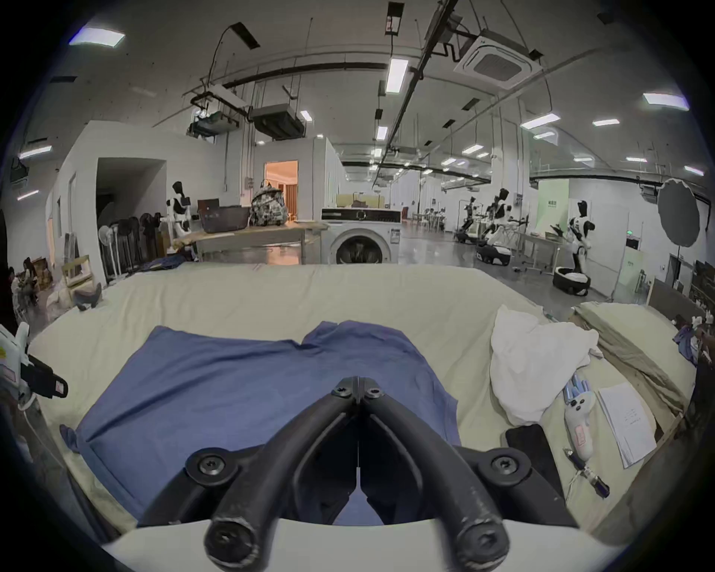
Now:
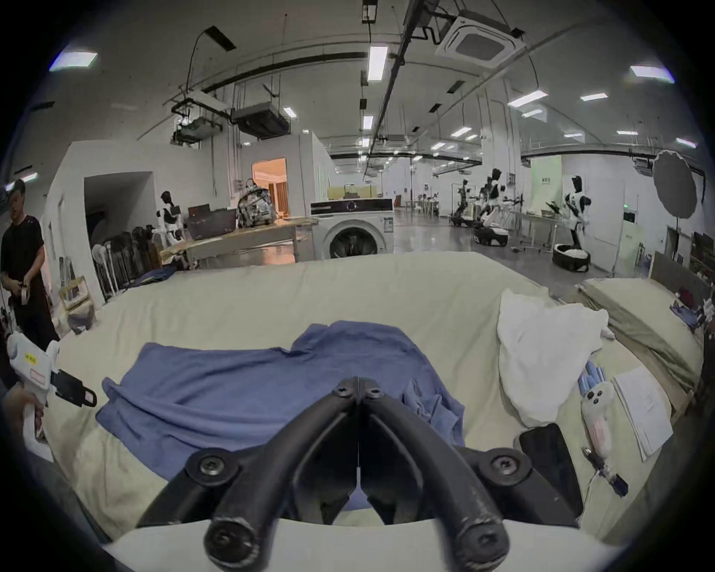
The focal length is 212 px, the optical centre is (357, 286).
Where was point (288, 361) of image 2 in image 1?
[297, 353]
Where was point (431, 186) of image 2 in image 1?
[439, 201]
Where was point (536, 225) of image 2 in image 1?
[539, 247]
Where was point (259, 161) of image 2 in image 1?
[272, 161]
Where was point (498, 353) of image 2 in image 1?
[490, 360]
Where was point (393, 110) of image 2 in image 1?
[407, 122]
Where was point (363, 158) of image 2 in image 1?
[374, 167]
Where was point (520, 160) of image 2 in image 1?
[528, 181]
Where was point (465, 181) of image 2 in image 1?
[472, 198]
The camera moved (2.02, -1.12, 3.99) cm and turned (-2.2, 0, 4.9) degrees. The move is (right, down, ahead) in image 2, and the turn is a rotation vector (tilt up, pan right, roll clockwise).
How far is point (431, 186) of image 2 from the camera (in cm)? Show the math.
In image 1: (439, 201)
Lens distortion: too large to triangulate
Estimated depth ≈ 655.5 cm
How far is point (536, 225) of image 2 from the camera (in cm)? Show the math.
In image 1: (539, 247)
Lens distortion: too large to triangulate
Estimated depth ≈ 350.3 cm
